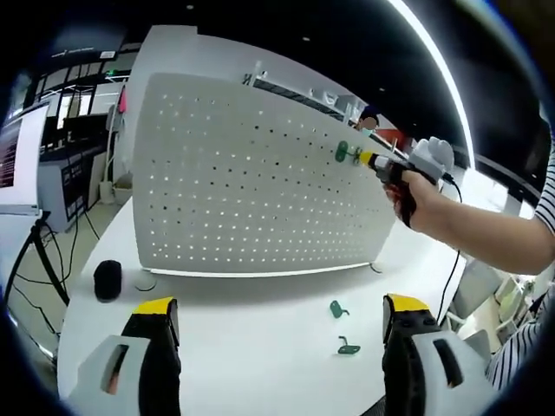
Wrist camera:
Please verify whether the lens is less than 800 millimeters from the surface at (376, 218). Yes
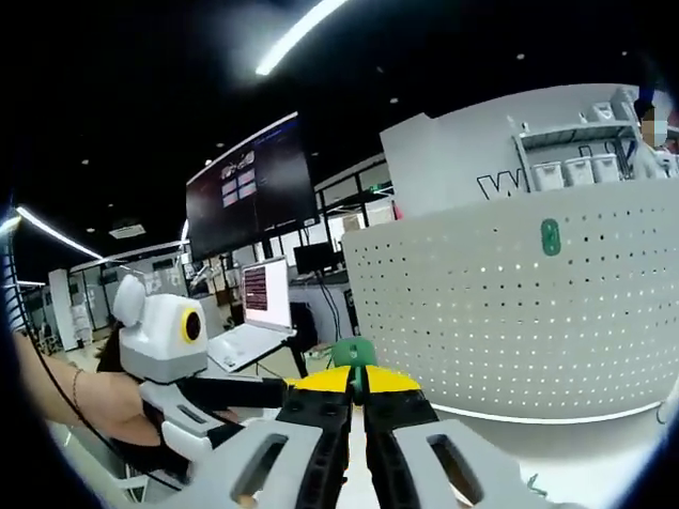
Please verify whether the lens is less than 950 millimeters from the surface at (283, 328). Yes
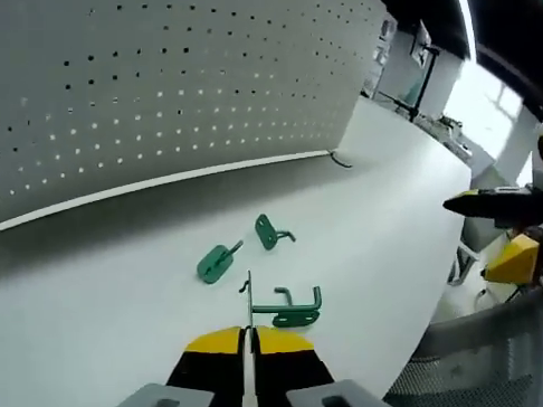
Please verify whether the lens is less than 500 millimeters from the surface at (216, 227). Yes
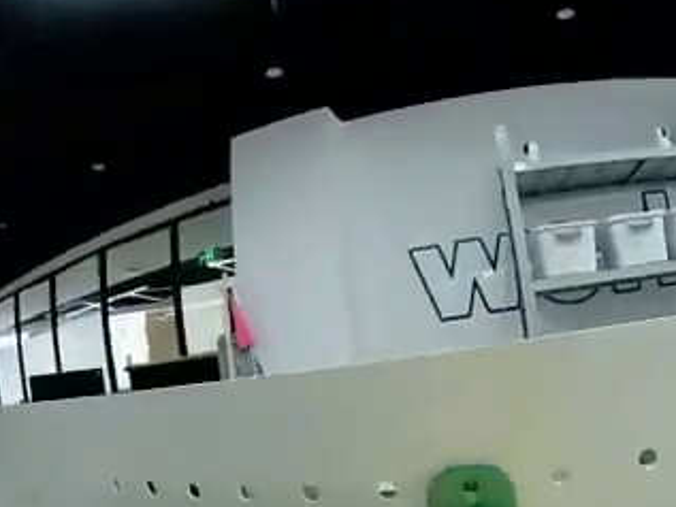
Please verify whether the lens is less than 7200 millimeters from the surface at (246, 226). Yes
